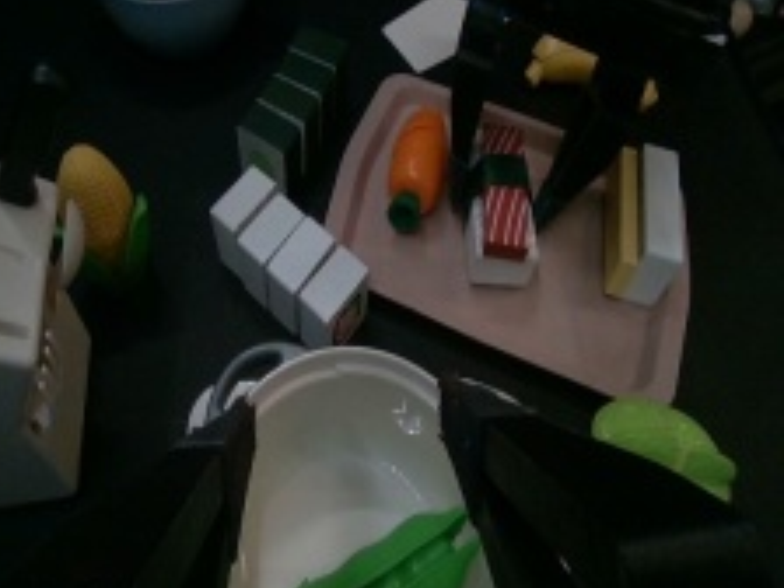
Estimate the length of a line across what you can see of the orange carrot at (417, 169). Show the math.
True size ~ 3.5 cm
Edge pixels: (390, 169), (446, 169)
Size in pixels = 446 - 390 = 56 px
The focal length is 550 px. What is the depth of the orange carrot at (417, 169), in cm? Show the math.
Depth = focal length * true size / size in pixels = 550 * 3.5 / 56 = 34.4 cm
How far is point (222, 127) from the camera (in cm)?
40.3
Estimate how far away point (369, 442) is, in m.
0.277
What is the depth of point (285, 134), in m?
0.339
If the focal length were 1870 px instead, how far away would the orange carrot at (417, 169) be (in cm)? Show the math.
Depth = focal length * true size / size in pixels = 1870 * 3.5 / 56 = 116.9 cm
